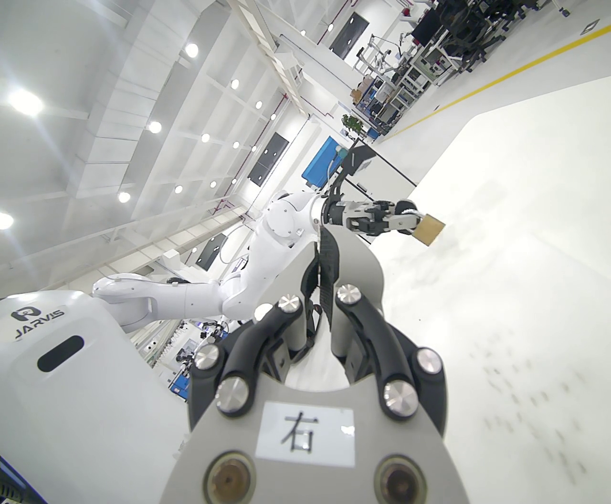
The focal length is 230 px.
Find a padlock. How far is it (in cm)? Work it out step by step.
Pixel: (429, 229)
Edges: (421, 241), (435, 218)
Apparent size = sqrt((435 - 421)^2 + (241 - 218)^2) = 27 px
Physical size: about 3.9 cm
Distance = focal length * physical size / apparent size = 230 * 3.9 / 27 = 33.2 cm
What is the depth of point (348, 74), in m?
4.868
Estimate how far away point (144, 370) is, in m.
0.394
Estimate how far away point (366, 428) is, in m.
0.051
